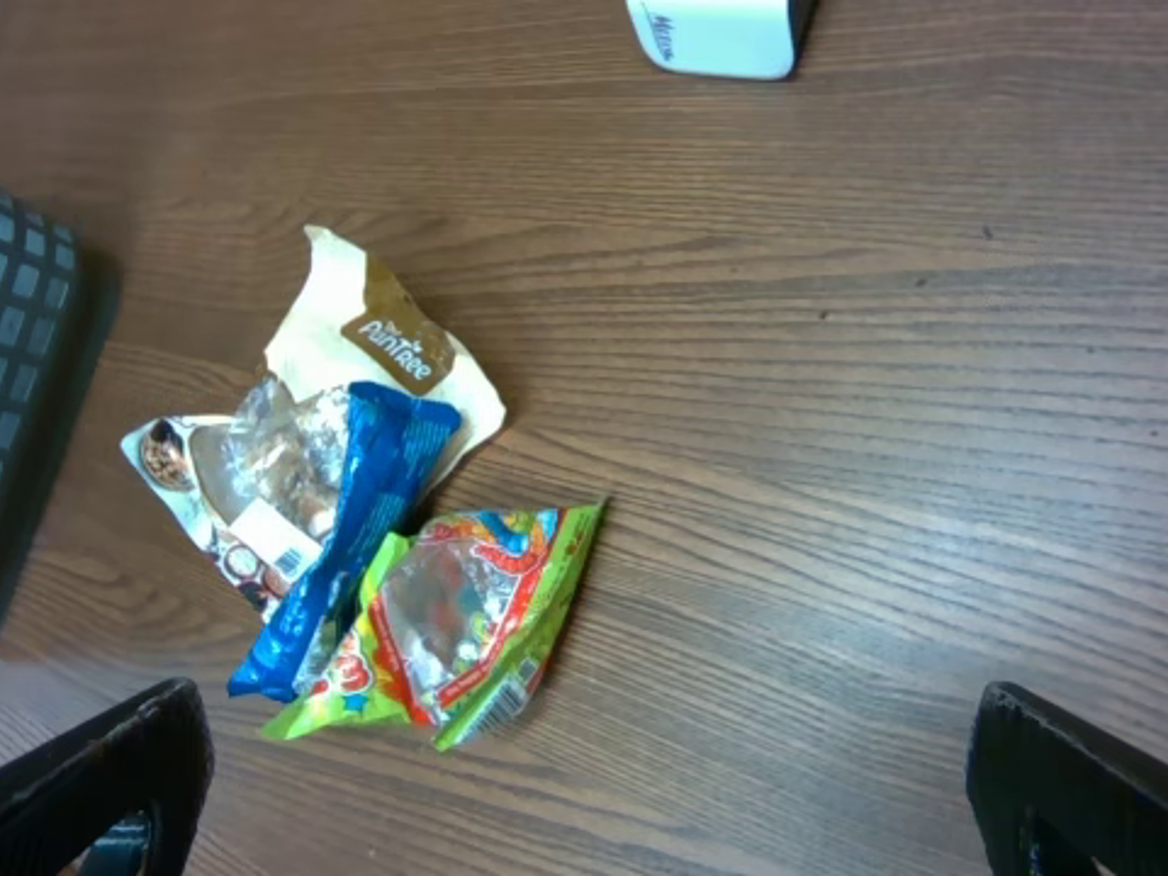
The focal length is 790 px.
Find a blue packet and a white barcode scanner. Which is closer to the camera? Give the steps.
Blue packet: pixel (405, 427), depth ≈ 44.9 cm
White barcode scanner: pixel (733, 45), depth ≈ 40.7 cm
Comparison: 40.7 < 44.9
Closer to the camera: white barcode scanner
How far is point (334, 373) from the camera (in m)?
0.457
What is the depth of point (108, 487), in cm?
58.9
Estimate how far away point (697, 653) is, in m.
0.375
